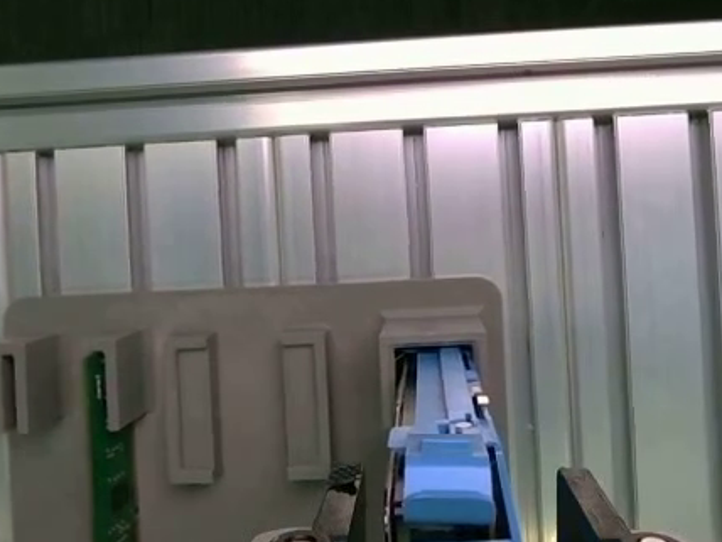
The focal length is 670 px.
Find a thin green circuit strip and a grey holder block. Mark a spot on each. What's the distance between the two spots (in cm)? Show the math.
Thin green circuit strip: at (115, 498), depth ≈ 26.0 cm
Grey holder block: at (24, 363), depth ≈ 25.2 cm
Offset across the image ≈ 6.3 cm
Depth offset = 26.0 - 25.2 = 0.8 cm
Total distance = √(offset across the image² + depth offset²) = √(6.3² + 0.8²) = 6.4 cm
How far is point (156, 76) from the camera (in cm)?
27.9
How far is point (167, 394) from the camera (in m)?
0.265
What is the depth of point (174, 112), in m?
0.281
